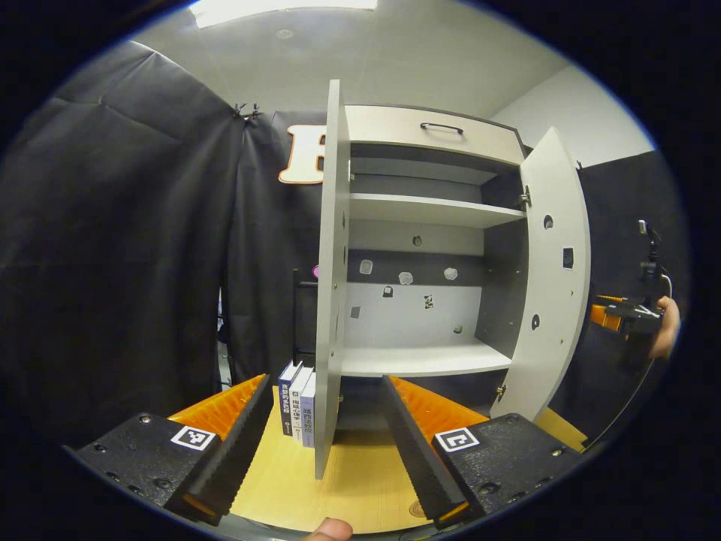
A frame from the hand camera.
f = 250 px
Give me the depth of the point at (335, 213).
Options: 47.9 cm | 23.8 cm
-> 23.8 cm
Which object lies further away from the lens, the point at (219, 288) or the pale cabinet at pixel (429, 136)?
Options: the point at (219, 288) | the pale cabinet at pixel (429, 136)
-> the point at (219, 288)
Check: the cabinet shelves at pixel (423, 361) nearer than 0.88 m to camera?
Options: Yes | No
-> Yes
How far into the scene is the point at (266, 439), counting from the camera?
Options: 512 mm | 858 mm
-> 512 mm
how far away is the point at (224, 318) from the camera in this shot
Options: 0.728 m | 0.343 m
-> 0.728 m
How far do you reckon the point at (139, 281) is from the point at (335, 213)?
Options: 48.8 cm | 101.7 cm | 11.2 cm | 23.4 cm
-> 48.8 cm
